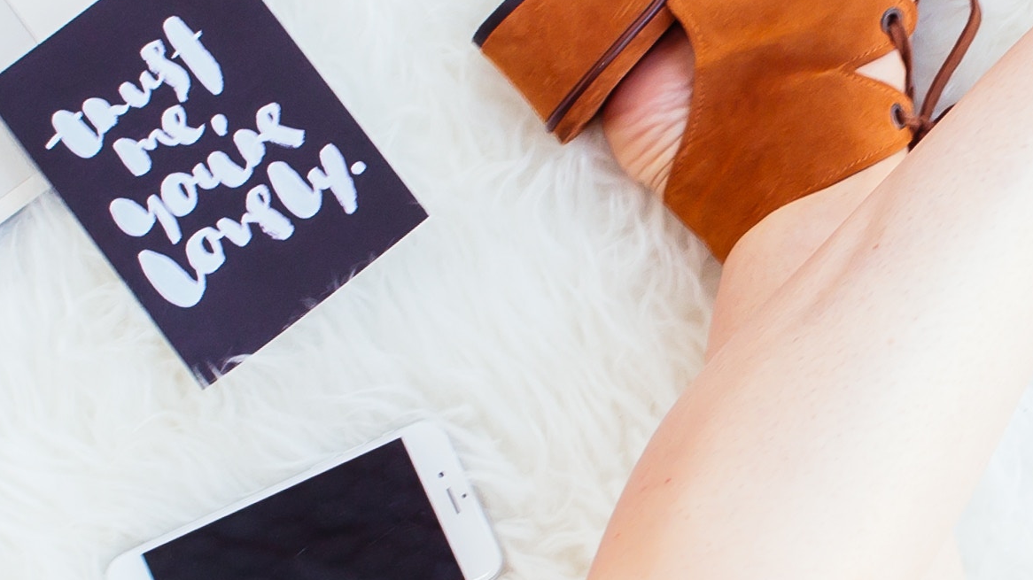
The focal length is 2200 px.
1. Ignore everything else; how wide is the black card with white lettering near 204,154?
My estimate is 10.6 centimeters.
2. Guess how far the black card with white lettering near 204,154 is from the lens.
Depth: 83.7 centimeters.
